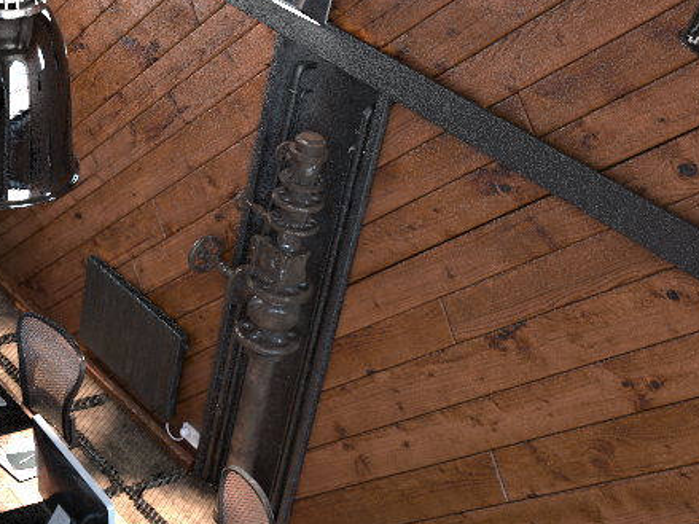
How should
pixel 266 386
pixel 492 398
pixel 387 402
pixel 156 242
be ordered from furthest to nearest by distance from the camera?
pixel 156 242 > pixel 266 386 > pixel 387 402 > pixel 492 398

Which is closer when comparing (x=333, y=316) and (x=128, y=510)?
(x=333, y=316)

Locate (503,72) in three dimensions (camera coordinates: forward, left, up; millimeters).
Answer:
(6089, -633, 783)

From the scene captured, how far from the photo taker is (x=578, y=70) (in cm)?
581

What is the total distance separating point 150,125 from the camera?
8.06 meters

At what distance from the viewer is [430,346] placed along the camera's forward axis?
667 centimetres

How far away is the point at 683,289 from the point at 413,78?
5.17 feet

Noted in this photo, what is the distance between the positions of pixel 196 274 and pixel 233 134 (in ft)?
2.97

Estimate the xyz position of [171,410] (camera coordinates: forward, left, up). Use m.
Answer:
(8.29, 1.05, -0.88)

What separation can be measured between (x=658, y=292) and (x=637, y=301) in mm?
108

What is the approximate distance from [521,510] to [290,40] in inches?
99.6

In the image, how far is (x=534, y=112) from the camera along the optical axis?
236 inches

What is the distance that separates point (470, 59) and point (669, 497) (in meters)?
2.01

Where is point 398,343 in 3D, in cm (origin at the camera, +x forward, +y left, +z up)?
(682, -23, -39)

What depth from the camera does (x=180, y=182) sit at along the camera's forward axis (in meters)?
7.93

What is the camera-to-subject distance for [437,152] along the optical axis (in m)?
6.44

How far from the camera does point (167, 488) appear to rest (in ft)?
26.5

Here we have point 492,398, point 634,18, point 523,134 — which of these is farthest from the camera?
point 492,398

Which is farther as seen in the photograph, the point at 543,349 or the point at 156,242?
the point at 156,242

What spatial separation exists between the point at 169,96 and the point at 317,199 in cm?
131

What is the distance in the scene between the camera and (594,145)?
19.0ft

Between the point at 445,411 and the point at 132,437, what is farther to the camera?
the point at 132,437

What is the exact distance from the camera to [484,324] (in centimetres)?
639
